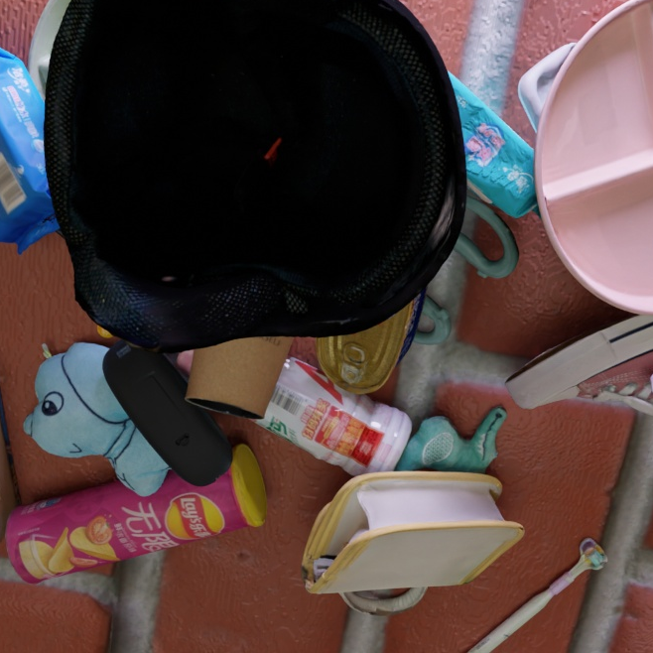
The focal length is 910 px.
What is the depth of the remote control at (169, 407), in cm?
71.3
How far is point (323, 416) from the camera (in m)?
0.720
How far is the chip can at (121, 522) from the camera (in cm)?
78.2
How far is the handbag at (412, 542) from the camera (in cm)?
77.2
